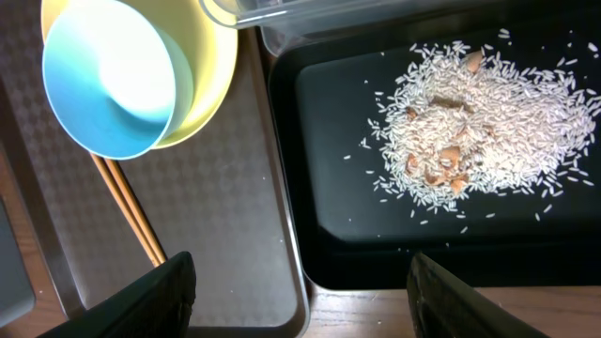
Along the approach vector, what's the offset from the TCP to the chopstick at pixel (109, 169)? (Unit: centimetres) 20.7
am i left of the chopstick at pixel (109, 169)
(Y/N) N
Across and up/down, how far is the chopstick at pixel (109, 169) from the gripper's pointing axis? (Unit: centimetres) left 19.4, then down 5.9
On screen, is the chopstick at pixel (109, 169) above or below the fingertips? above
